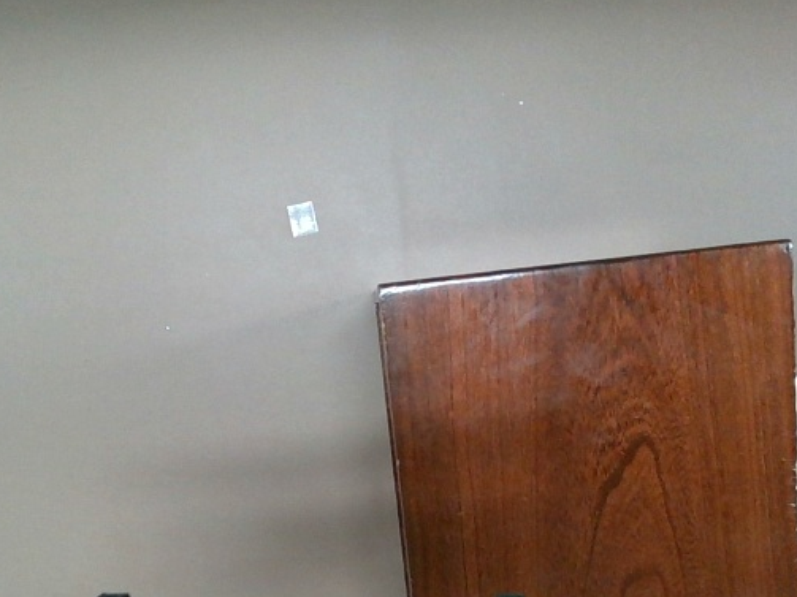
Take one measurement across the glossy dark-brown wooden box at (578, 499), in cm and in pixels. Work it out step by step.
True span ~ 25.5 cm
Opposite edges: (398, 506), (794, 492)
Apparent span = sqrt((794 - 398)**2 + (506 - 492)**2) = 396 px
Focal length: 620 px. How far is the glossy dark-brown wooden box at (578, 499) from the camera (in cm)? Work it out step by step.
Depth = focal length * true span / apparent span = 620 * 25.5 / 396 = 39.9 cm
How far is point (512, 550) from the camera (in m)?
0.40
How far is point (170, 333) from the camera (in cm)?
59.0
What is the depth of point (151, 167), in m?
0.57
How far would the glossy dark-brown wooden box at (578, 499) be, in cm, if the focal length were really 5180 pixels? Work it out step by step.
Depth = focal length * true span / apparent span = 5180 * 25.5 / 396 = 333.6 cm
